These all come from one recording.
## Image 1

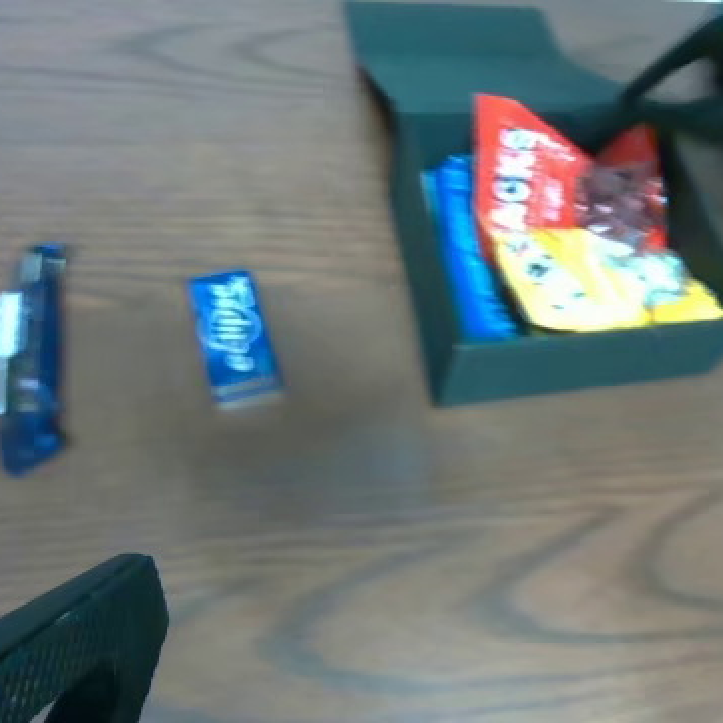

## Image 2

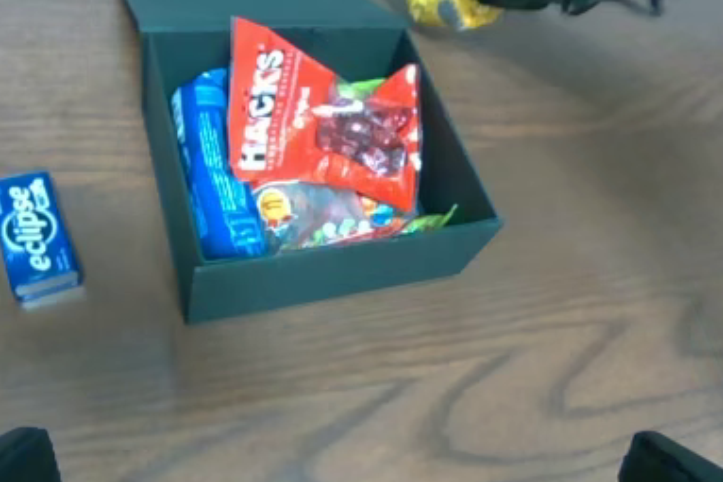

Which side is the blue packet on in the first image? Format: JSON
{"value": "right"}
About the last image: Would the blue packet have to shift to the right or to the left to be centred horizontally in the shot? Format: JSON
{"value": "right"}
